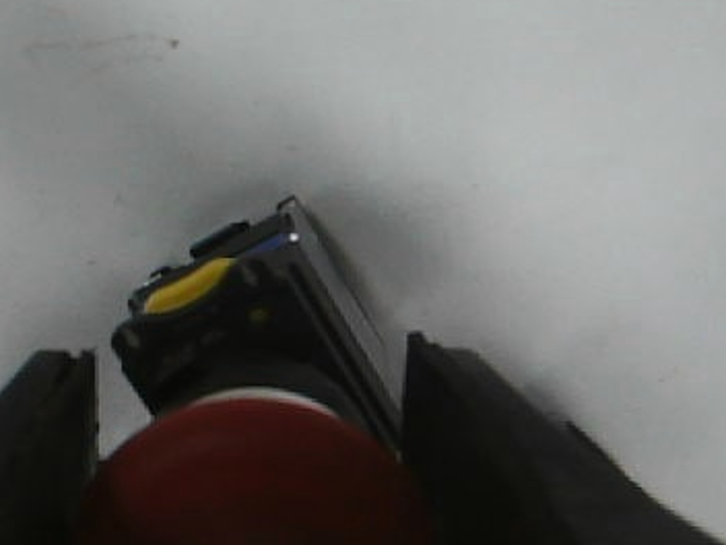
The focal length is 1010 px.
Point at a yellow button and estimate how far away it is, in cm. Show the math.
Location: (192, 285)
Edge pixels: (144, 313), (231, 265)
Span in the image = sqrt((231 - 144)**2 + (313 - 265)**2) = 99 px
Real span ~ 1.4 cm
Distance from the camera = focal length * real span / span in the image = 1010 * 1.4 / 99 = 14.3 cm
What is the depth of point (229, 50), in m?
0.17
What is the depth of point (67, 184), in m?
0.17
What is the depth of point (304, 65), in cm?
17.2
